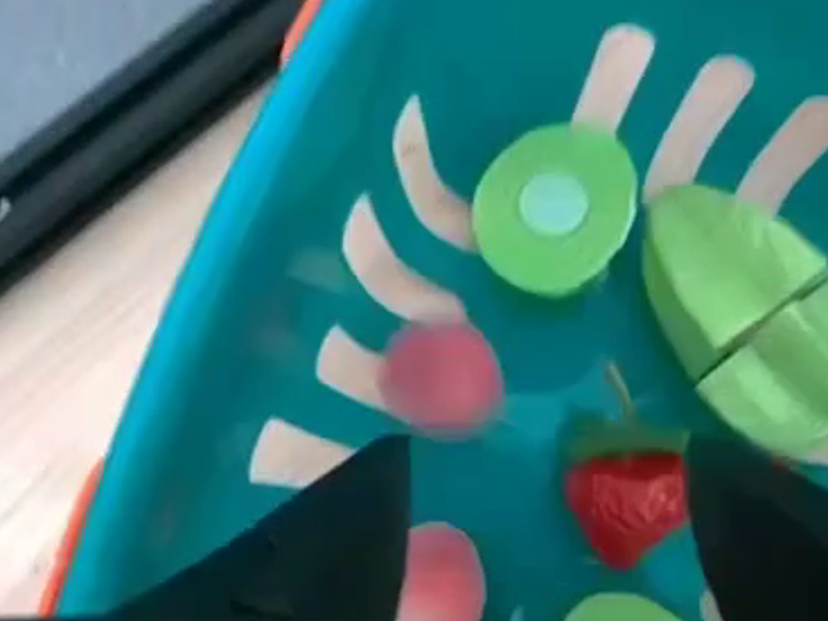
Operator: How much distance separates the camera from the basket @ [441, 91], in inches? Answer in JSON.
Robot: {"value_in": 6.5}
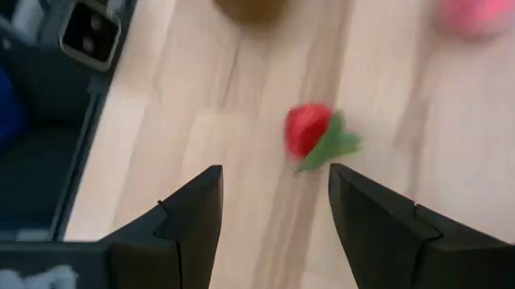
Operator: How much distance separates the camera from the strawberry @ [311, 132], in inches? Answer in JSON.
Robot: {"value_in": 6.2}
